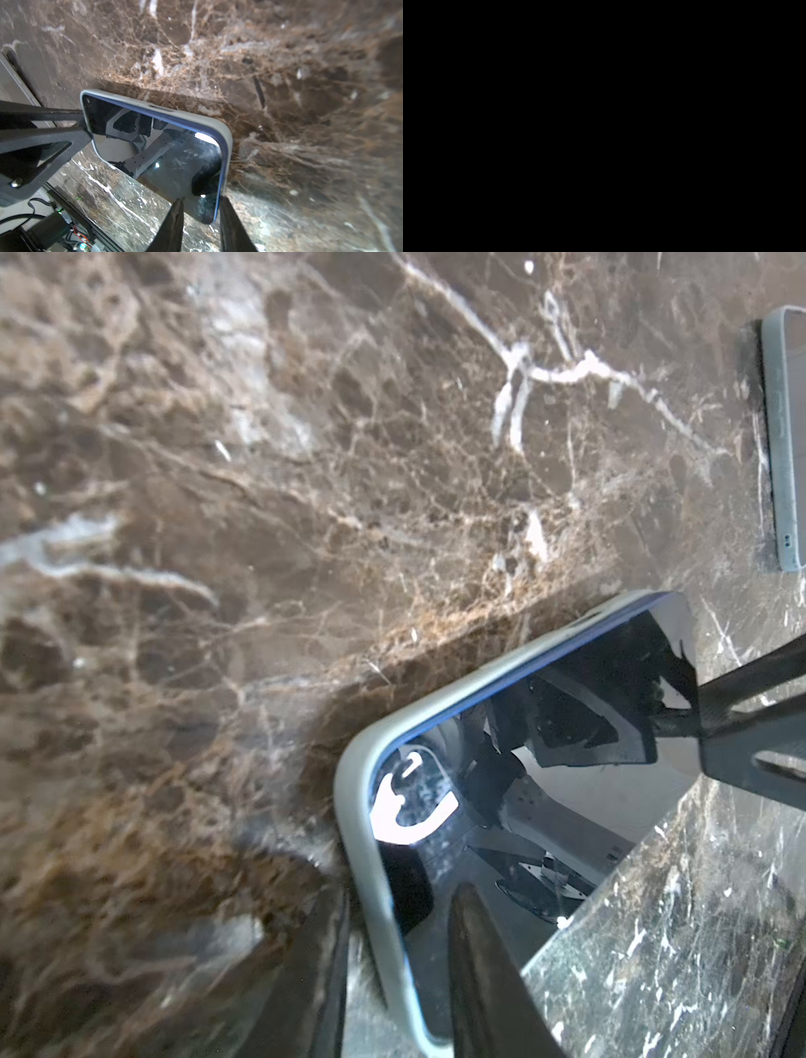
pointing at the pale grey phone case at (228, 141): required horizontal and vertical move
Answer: right 1.7 cm; up 4.2 cm
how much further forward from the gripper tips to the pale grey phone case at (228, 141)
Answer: 0.8 cm
